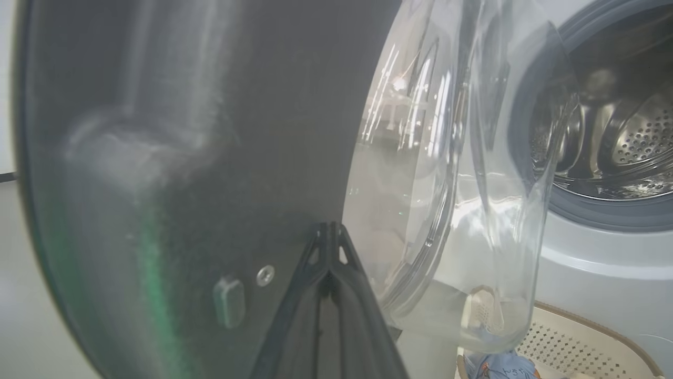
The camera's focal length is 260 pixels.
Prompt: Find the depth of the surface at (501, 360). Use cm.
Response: Approx. 41.1 centimetres

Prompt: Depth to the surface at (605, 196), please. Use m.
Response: Approx. 0.381 metres

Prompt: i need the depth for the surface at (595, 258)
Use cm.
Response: Approx. 40.7 centimetres

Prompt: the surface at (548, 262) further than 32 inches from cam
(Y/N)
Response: N

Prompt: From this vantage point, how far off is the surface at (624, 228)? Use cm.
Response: Approx. 37.0 centimetres

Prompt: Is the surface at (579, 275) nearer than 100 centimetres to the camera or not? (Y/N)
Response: Y

